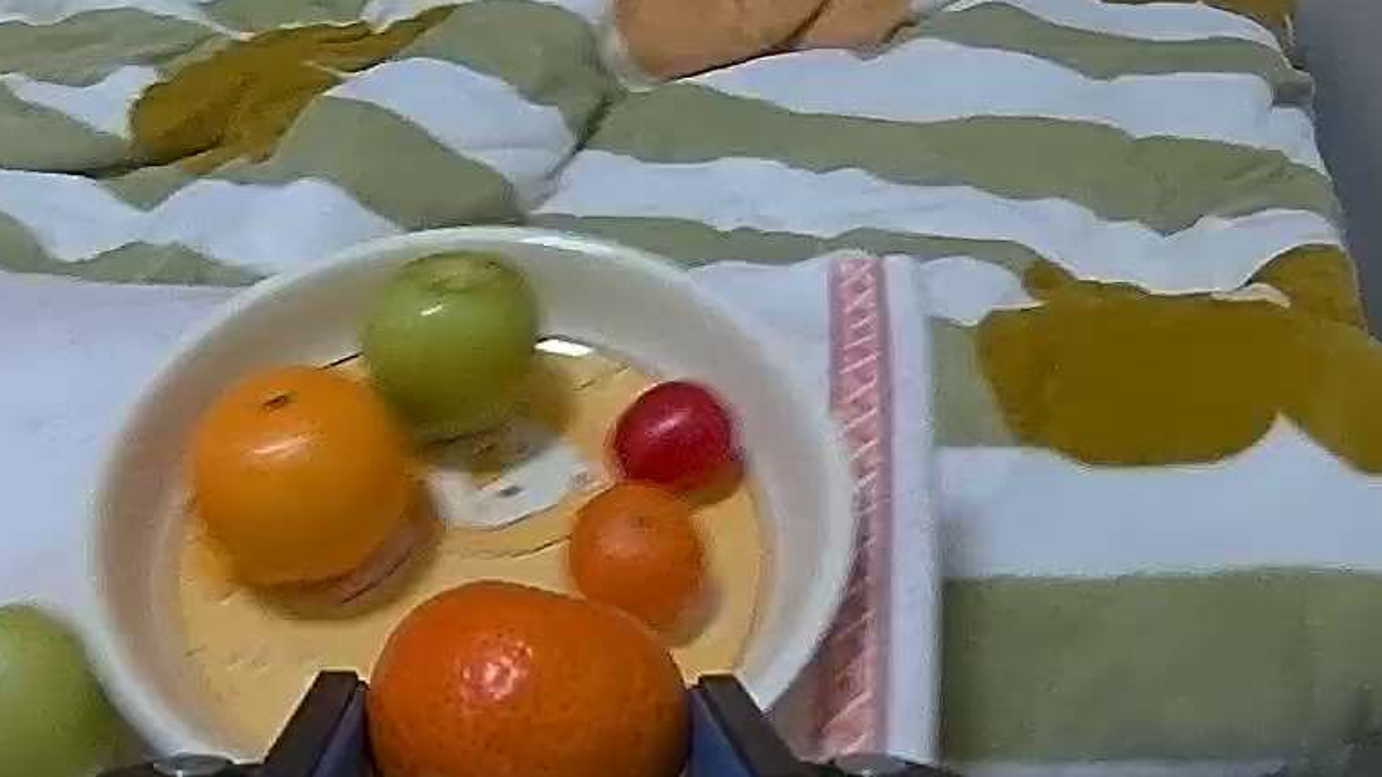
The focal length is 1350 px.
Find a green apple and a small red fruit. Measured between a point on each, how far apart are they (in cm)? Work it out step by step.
Green apple: pixel (452, 340), depth ~ 36.3 cm
Small red fruit: pixel (678, 434), depth ~ 36.1 cm
Offset across the image ~ 6.6 cm
Depth offset = 36.3 - 36.1 = 0.2 cm
Total distance = sqrt(offset across the image**2 + depth offset**2) = sqrt(6.6**2 + 0.2**2) = 6.6 cm
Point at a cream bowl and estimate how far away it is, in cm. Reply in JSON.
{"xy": [159, 452], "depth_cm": 37.2}
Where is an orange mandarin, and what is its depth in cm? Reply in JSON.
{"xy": [530, 741], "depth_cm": 12.8}
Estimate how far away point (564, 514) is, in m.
0.370
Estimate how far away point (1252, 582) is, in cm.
46.0
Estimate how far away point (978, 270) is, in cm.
64.1
